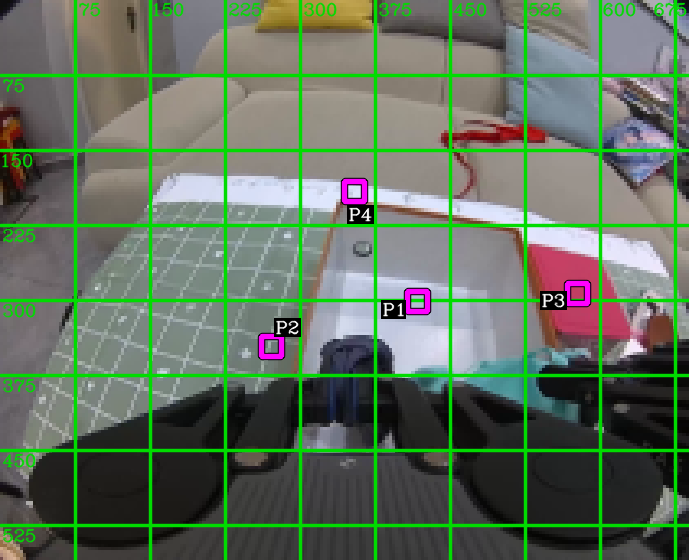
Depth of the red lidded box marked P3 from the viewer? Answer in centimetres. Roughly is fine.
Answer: approx. 27 cm
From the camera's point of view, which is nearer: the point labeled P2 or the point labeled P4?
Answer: the point labeled P2
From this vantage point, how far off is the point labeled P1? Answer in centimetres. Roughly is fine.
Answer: approx. 40 cm
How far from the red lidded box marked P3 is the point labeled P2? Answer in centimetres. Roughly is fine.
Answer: approx. 34 cm
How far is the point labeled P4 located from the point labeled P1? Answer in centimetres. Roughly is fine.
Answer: approx. 26 cm
